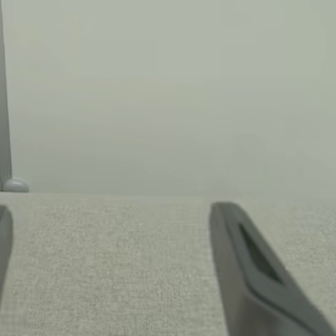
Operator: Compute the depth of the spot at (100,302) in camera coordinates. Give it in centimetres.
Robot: 31.2
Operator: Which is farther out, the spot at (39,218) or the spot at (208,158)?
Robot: spot at (208,158)
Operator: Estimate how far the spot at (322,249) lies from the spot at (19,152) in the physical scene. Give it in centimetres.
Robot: 49.0
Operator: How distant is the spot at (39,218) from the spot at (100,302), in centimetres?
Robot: 12.4
